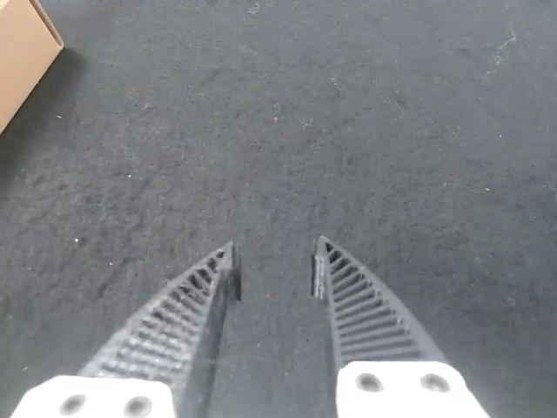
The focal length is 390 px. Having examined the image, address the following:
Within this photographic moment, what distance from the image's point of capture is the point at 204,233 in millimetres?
204

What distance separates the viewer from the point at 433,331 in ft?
0.570

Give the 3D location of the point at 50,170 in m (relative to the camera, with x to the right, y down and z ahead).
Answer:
(-0.129, -0.020, 0.231)

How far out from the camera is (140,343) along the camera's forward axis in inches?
3.57

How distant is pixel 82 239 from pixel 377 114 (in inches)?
6.91

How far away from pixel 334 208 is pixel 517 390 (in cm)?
10.9

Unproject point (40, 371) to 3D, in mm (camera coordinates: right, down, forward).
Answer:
(-107, 77, 182)

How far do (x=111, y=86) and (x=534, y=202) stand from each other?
25.1cm

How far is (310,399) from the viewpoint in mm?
167

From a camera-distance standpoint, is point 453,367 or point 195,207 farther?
point 195,207

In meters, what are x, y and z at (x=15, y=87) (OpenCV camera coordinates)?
(-0.162, -0.073, 0.248)

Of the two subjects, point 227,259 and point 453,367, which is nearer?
point 227,259

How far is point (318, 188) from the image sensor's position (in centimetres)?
20.9

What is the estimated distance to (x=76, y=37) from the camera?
0.279 m

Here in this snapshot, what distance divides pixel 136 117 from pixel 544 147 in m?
0.230

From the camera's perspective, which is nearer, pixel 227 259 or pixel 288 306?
pixel 227 259

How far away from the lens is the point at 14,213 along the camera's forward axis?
0.220 metres

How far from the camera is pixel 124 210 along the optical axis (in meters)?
0.214

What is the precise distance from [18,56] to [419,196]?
0.252 metres

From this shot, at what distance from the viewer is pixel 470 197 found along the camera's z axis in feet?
0.652

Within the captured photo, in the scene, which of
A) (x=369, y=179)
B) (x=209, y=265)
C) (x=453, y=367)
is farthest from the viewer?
(x=369, y=179)

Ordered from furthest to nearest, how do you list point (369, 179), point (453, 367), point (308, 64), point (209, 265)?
point (308, 64) → point (369, 179) → point (453, 367) → point (209, 265)

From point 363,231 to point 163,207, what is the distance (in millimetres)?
106
